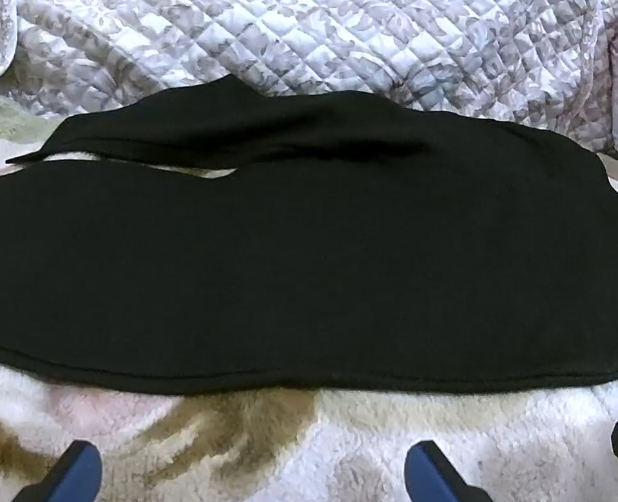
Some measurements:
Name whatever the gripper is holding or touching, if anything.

The gripper doesn't appear to be holding anything.

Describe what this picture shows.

A dark garment, possibly a pair of pants, lies on a fluffy, multicoloured blanket in front of a quilted, patterned fabric, with blue gripper tips at the bottom edge.

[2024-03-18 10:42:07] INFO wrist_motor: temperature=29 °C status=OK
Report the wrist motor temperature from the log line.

29 °C

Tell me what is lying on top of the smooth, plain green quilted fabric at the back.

The quilted fabric at the back isn't plain green; it's pale grey or lavender with a pattern.

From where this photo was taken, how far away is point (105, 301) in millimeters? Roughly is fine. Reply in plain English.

Around 164 mm.

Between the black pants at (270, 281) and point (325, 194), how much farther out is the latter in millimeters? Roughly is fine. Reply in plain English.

by 71 mm

